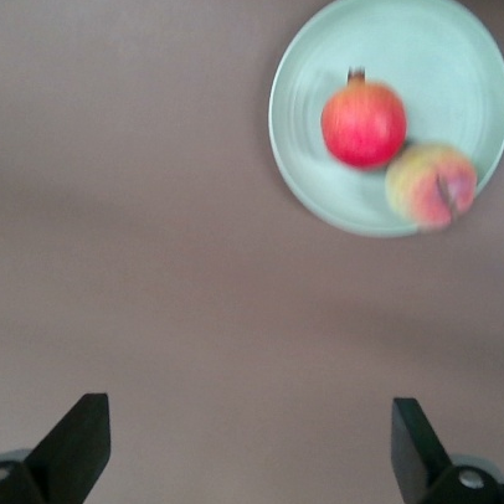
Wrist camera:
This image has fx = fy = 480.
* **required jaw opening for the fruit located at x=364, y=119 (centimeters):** 7.5
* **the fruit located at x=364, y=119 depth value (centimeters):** 40.4
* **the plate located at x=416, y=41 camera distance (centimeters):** 45.0
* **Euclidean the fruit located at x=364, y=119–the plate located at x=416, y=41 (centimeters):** 11.2
